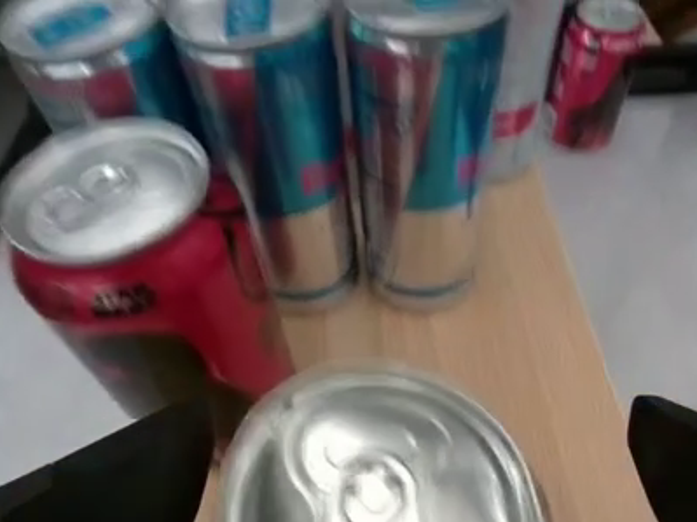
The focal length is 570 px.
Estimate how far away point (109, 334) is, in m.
0.145
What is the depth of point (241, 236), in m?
0.159
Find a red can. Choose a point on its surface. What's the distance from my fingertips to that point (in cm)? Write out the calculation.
Where the fingertips would meet: at (417, 418), depth ≈ 11.0 cm
Red can: at (133, 261), depth ≈ 13.5 cm
Ahead = object depth − fingertip depth = 13.5 − 11.0 = 2.5 cm
Right of the fingertips ≈ -6.6 cm
Down from the fingertips ≈ -3.3 cm
Distance = √(ahead² + right² + down²) = √(2.5² + (-6.6)² + (-3.3)²) = 7.8 cm
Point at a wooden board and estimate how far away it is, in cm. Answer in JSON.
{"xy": [509, 346], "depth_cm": 25.1}
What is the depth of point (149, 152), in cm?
15.2
